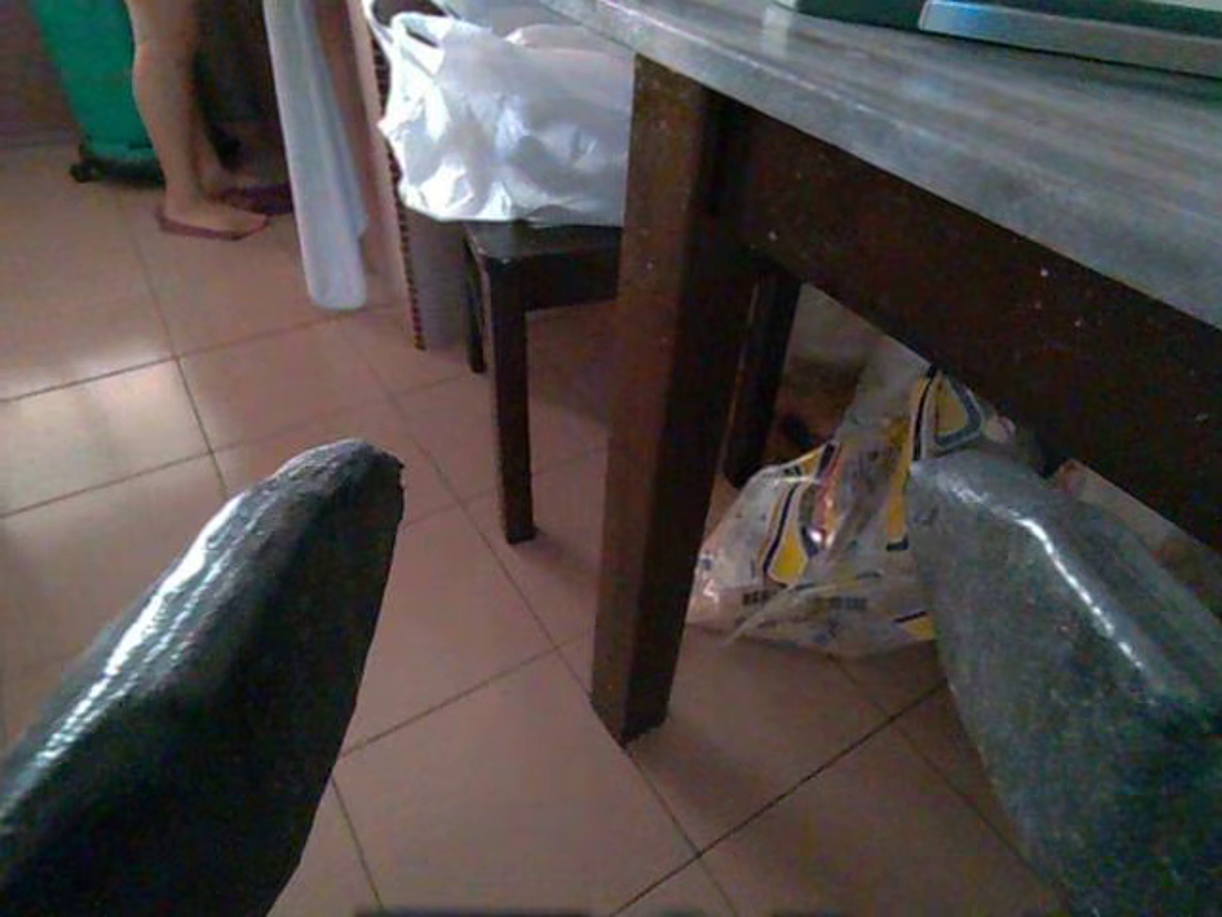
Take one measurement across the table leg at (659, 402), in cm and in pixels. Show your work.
True size ~ 8.0 cm
Edge pixels: (616, 399), (726, 409)
Size in pixels = sqrt((726 - 616)**2 + (409 - 399)**2) = 110 px
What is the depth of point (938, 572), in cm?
9.4
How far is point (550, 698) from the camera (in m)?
0.882
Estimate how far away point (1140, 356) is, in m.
0.262
